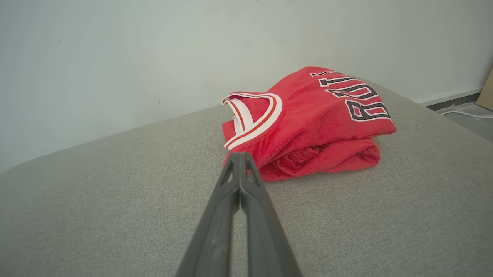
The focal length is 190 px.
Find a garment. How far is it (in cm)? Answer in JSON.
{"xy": [305, 125], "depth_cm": 19.8}
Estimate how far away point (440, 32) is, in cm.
64.0
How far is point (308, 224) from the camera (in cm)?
18.9
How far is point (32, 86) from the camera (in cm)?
54.3
